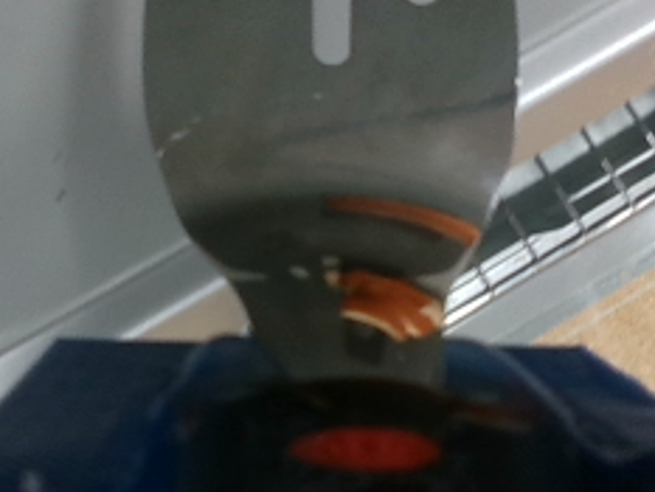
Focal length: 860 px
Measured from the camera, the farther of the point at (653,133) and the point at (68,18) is the point at (653,133).
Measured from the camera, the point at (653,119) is 0.305 m away.
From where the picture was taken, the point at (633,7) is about 0.172 m away.
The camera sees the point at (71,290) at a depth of 0.154 m.
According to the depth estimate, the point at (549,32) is 0.168 m from the camera.
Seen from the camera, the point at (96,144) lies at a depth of 0.158 m.
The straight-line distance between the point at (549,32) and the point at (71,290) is 0.103 m.
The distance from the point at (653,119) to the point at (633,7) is 0.143 m.
